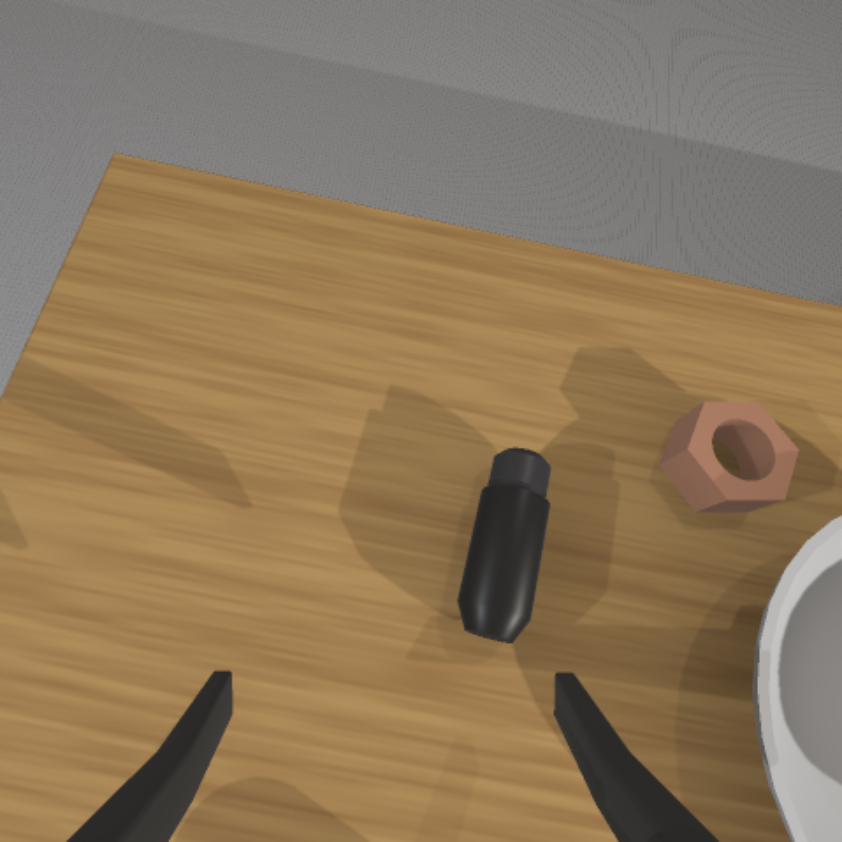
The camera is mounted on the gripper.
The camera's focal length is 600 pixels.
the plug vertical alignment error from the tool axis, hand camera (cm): up: 2.4
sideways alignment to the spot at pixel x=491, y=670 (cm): right: 2.8
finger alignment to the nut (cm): right: 11.8; up: 4.6
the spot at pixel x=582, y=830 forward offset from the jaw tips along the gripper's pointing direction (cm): 2.1
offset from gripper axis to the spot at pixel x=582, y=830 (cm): right: 5.1; down: 5.0
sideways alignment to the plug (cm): right: 3.1
